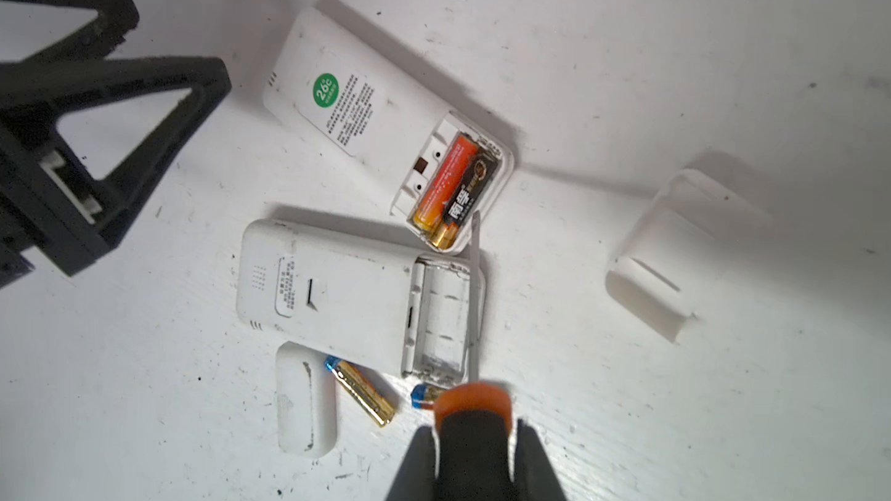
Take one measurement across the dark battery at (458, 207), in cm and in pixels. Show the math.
Physical size ~ 4.5 cm
Opposite edges: (435, 247), (490, 154)
Size in the image = sqrt((490 - 435)**2 + (247 - 154)**2) = 108 px
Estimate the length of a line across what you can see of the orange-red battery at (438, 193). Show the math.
Physical size ~ 4.2 cm
Opposite edges: (420, 228), (470, 138)
Size in the image = sqrt((470 - 420)**2 + (228 - 138)**2) = 103 px
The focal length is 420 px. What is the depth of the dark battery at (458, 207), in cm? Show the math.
Distance = focal length * physical size / size in the image = 420 * 4.5 / 108 = 17.5 cm
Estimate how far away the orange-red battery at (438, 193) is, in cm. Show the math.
Distance = focal length * physical size / size in the image = 420 * 4.2 / 103 = 17.1 cm
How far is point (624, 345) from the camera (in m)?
0.167
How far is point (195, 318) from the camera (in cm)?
25.0
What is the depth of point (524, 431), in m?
0.085
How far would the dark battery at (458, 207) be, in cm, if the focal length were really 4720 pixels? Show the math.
Distance = focal length * physical size / size in the image = 4720 * 4.5 / 108 = 196.7 cm
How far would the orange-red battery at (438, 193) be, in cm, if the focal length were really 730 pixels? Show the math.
Distance = focal length * physical size / size in the image = 730 * 4.2 / 103 = 29.8 cm
